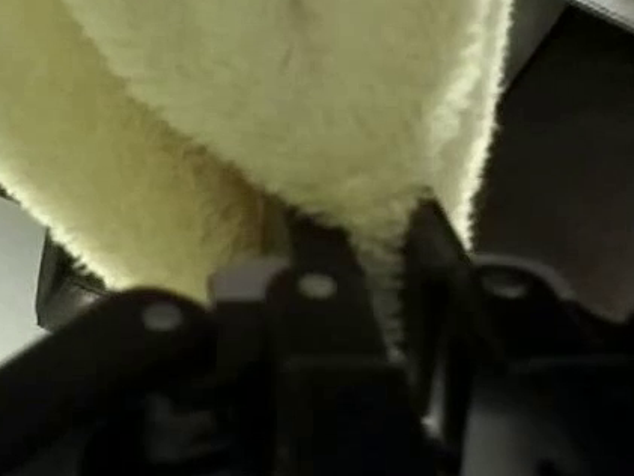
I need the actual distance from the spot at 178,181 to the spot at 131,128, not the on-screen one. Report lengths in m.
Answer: They're about 0.01 m apart.
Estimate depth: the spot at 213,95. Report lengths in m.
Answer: Around 0.16 m.
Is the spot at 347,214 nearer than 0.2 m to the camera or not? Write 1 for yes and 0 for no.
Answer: 1
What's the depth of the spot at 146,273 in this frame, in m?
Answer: The depth is 0.17 m.
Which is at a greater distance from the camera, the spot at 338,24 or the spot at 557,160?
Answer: Farther: the spot at 557,160
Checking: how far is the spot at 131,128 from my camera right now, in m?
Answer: Approximately 0.16 m.
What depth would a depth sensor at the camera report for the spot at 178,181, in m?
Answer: The camera is 0.16 m from the spot at 178,181.
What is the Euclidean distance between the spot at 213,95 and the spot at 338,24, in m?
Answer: Roughly 0.02 m.
